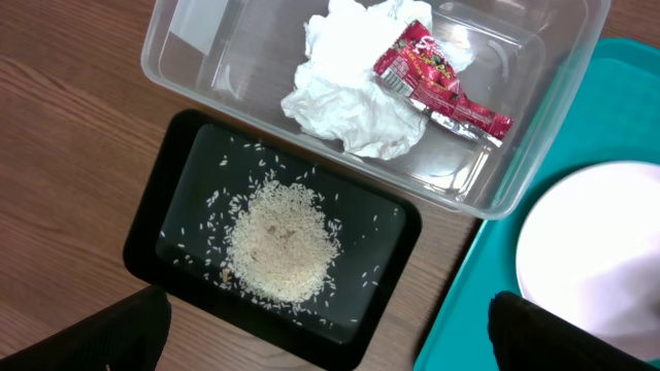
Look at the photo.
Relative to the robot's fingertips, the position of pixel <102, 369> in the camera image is lower.
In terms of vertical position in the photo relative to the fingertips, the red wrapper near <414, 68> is further up.
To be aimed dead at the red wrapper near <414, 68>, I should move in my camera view up.
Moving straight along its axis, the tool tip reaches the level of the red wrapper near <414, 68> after 26 centimeters.
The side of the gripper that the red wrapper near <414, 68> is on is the right.
